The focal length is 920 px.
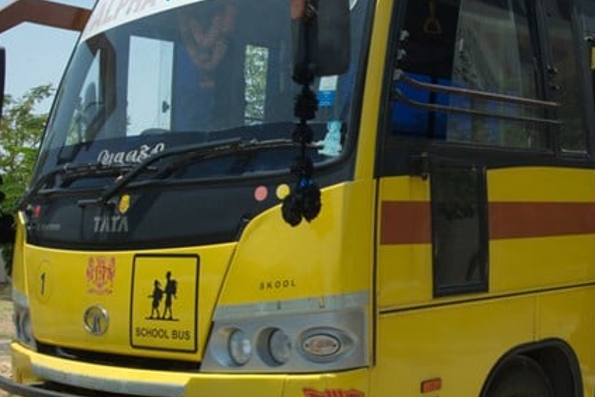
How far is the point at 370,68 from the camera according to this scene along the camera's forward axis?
12.8 ft

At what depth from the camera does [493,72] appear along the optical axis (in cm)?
457

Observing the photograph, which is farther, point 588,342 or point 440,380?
point 588,342

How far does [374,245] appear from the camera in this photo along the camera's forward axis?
380 cm

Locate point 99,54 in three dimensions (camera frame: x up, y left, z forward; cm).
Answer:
(78, 107, 514)

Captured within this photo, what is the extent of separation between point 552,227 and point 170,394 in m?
2.21

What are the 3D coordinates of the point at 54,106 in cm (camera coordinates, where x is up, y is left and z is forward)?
(52, 136, 534)

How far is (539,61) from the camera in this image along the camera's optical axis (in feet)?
16.1

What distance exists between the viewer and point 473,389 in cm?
426

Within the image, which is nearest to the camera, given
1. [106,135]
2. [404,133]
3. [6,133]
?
[404,133]

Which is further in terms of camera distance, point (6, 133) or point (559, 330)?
point (6, 133)

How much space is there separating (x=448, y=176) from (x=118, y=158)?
5.25 ft

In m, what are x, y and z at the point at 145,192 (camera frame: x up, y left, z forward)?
(0.03, 0.69, 4.27)

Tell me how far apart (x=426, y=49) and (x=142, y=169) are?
4.64ft

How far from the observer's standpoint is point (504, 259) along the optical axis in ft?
14.7

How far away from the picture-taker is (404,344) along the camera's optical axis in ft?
12.8

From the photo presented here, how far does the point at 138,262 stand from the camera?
4220 millimetres

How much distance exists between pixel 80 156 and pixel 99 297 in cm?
84

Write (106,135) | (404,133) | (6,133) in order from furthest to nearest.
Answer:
(6,133) → (106,135) → (404,133)

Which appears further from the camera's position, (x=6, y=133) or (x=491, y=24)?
(x=6, y=133)

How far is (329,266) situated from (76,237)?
1.49 m

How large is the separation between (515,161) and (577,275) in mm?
881

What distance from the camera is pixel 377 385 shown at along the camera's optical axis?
3.78 meters
